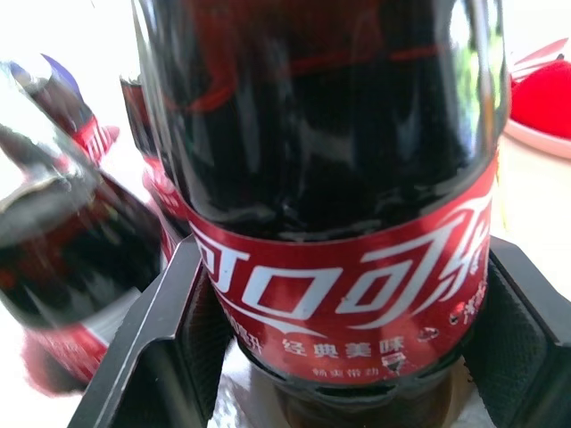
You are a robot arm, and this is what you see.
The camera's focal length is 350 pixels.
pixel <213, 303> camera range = 68 millimetres
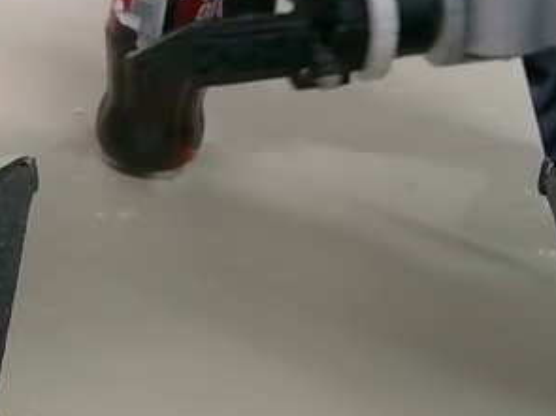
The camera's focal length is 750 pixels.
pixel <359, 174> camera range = 419 millimetres
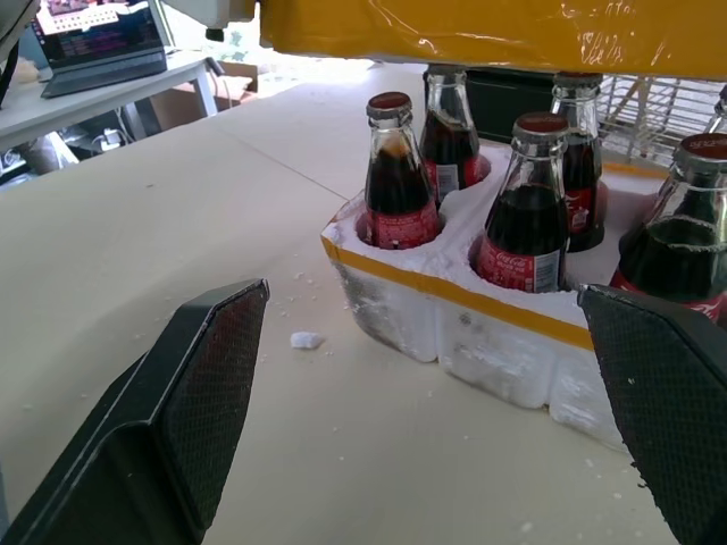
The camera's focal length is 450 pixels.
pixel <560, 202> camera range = 245 millimetres
